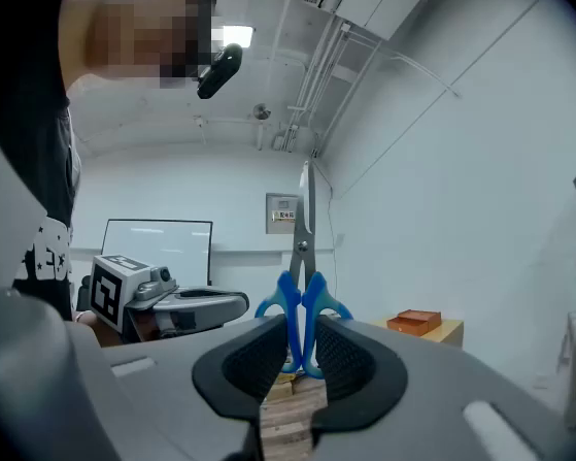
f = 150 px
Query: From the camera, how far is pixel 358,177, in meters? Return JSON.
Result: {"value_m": 1.575}
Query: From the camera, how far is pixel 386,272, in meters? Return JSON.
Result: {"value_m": 1.149}
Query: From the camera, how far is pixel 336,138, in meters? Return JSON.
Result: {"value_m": 1.944}
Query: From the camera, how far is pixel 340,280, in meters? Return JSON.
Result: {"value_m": 1.876}
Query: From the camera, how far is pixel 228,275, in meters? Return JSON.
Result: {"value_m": 1.676}
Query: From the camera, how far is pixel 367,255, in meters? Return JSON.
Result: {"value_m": 1.420}
